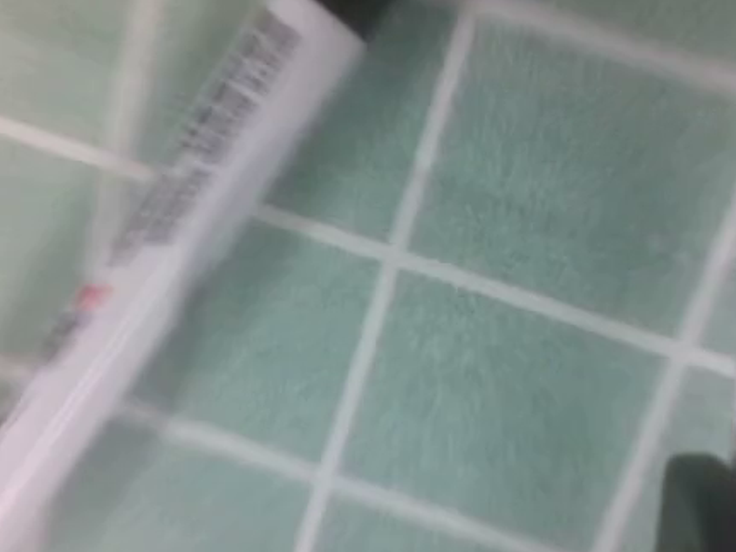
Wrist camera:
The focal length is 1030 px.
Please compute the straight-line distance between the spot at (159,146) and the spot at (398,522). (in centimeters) 7.8 cm
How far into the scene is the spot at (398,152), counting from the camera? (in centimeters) 17.4 cm
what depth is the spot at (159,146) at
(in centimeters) 18.0 cm
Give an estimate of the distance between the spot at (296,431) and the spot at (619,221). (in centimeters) 6.7 cm
